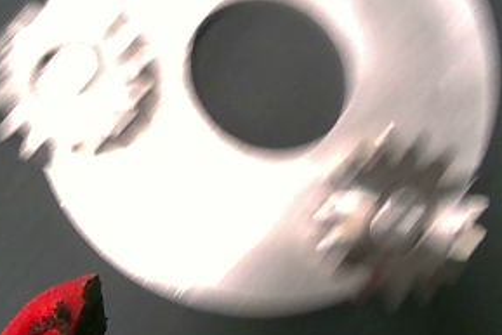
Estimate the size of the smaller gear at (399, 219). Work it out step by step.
True span ≈ 4.1 cm
Edges: (349, 272), (445, 172)
Span in pixels = √((445 - 349)² + (272 - 172)²) = 139 px
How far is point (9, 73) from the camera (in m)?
0.17
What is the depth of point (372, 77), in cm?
20.5
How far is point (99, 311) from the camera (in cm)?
9.2
